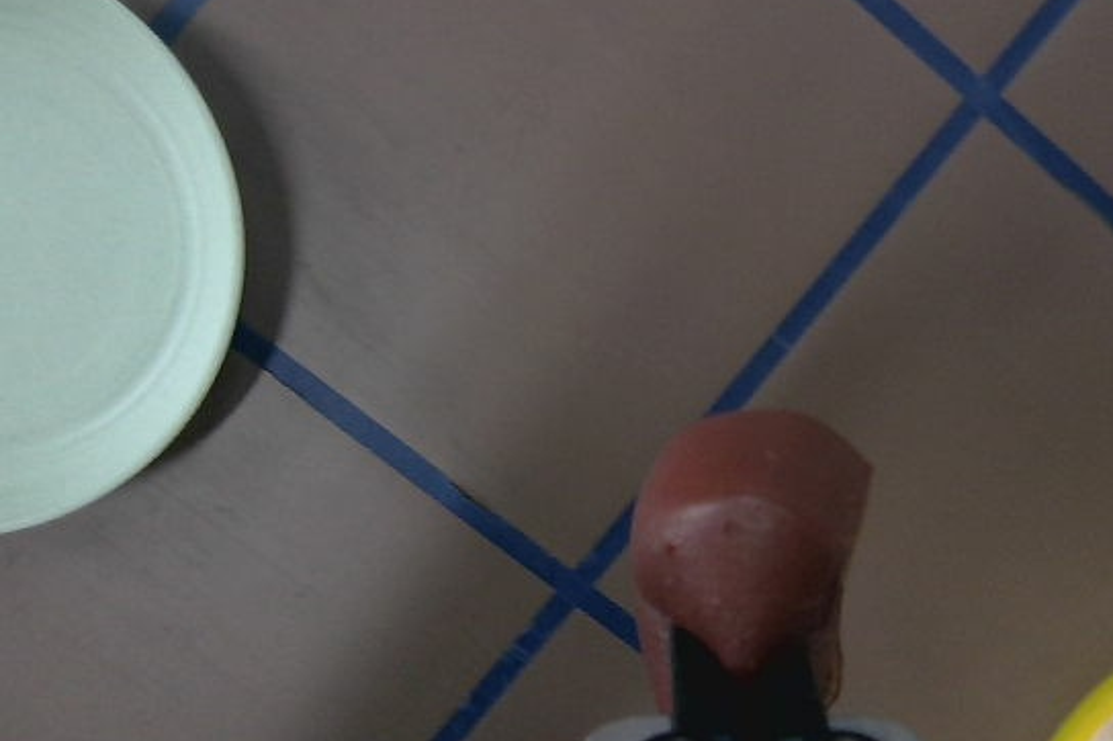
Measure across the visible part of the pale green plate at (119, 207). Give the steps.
True size ≈ 15.8 cm
Edges: (121, 7), (121, 482)
Size in the image = 482 − 7 = 475 px
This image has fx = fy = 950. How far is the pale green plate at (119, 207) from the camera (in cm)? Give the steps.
Depth = focal length × true size ÷ size in the image = 950 × 15.8 ÷ 475 = 31.6 cm
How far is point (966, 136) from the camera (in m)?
0.357
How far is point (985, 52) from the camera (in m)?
0.354
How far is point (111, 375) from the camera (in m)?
0.340
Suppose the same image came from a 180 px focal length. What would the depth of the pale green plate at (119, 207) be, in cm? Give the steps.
Depth = focal length × true size ÷ size in the image = 180 × 15.8 ÷ 475 = 6.0 cm
